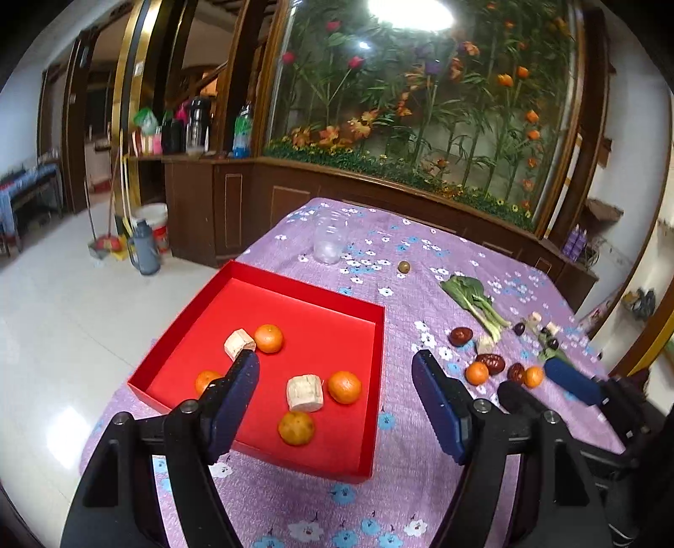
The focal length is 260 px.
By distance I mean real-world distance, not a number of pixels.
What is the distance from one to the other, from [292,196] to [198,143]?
0.81 metres

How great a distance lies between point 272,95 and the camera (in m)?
1.16

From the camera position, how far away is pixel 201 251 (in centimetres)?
155.2

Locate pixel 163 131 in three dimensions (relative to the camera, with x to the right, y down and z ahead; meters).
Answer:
(-1.047, -0.923, 1.106)

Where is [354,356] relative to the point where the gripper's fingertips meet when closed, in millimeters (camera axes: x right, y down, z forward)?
(23, 56, 184)

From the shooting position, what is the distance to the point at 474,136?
112.5 cm

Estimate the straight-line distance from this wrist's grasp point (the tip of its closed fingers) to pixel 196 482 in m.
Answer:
0.10

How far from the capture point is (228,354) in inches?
10.59

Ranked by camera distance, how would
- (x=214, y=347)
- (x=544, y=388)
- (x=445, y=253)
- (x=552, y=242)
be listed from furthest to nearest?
(x=552, y=242) → (x=445, y=253) → (x=544, y=388) → (x=214, y=347)

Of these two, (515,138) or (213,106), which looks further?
(213,106)

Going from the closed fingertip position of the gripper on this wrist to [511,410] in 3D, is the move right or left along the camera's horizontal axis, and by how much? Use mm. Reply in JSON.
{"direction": "right", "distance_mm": 100}

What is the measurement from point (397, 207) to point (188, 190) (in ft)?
4.10

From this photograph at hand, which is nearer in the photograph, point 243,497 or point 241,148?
point 243,497

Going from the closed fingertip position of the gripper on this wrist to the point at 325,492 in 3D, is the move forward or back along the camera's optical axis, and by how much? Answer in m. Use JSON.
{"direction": "forward", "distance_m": 0.045}

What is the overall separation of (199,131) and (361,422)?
1.86 metres

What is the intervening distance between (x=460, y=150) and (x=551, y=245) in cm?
88.5

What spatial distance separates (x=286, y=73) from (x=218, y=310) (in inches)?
56.90

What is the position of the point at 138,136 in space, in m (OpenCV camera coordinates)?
(-1.383, -1.032, 1.185)

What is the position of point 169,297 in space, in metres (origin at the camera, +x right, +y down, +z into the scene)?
(-0.998, 0.080, 1.321)

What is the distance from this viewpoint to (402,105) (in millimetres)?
1092

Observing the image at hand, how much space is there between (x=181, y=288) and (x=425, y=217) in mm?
1513

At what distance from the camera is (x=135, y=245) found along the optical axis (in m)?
1.29

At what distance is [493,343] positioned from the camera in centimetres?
37.3

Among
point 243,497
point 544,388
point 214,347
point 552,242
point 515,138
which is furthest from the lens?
point 552,242

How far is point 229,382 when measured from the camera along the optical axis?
3.38 inches

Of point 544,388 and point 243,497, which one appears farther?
point 544,388

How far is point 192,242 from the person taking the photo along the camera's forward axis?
153.5 cm
